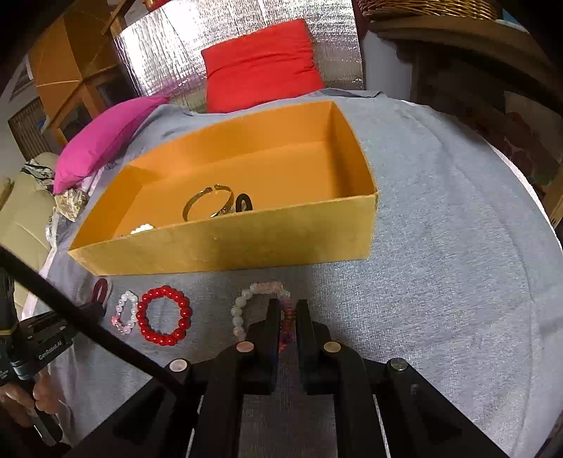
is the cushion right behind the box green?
No, it's red.
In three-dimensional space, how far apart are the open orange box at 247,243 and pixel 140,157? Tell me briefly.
About 30.7 centimetres.
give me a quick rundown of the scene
An open orange box sits on a grey cloth-covered surface, with a few bracelet-like items inside it. Several beaded bracelets lie in front of it, near the black gripper fingers. Behind are a red cushion, a pink cushion and a shiny silver panel.
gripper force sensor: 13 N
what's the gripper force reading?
The gripper force sensor reads 13 N.
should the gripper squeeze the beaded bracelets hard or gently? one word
Gently
